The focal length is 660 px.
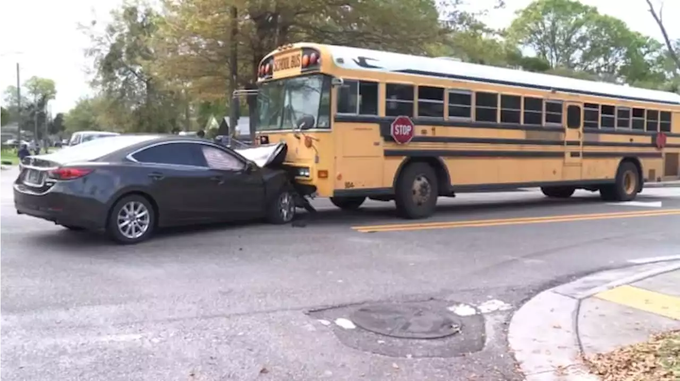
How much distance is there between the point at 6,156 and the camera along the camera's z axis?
5506cm

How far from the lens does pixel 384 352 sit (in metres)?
5.03

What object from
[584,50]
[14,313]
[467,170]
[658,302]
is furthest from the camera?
[584,50]

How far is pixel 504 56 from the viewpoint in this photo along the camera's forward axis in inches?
1122

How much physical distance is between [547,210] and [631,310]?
8595 millimetres

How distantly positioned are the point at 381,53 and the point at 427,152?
2.01m

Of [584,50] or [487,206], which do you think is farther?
[584,50]

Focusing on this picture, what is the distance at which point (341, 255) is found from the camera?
8.56 m

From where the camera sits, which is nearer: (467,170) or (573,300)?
(573,300)

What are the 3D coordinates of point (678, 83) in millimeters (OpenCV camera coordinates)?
(7036, -2235, 13773)

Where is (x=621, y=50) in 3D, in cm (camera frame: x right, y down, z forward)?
(2679, -1331, 6303)

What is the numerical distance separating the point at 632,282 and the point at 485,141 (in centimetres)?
616

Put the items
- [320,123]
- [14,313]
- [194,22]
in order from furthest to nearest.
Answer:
[194,22] → [320,123] → [14,313]

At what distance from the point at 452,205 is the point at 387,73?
472 centimetres

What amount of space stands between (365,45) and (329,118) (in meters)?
11.8

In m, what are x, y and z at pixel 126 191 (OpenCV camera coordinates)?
(-2.78, 0.01, 8.63)

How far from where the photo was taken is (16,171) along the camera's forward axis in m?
31.1

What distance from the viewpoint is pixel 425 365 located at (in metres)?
4.81

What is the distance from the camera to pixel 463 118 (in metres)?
12.8

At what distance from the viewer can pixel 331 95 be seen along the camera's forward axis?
35.5 feet

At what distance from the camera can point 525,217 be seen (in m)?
13.2

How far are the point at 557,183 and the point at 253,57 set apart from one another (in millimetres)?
12137

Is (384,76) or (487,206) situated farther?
(487,206)
